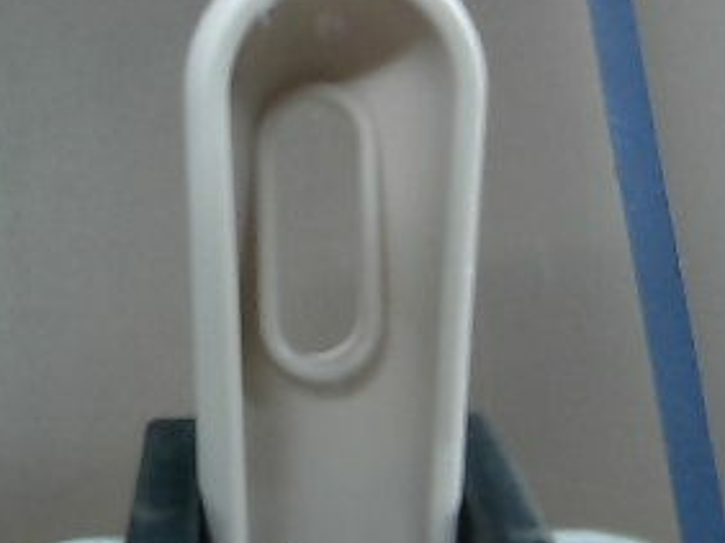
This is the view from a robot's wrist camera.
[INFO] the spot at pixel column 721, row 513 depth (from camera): 24.8 cm
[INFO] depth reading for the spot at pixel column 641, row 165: 25.5 cm
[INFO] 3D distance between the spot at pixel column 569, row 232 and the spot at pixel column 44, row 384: 10.9 cm
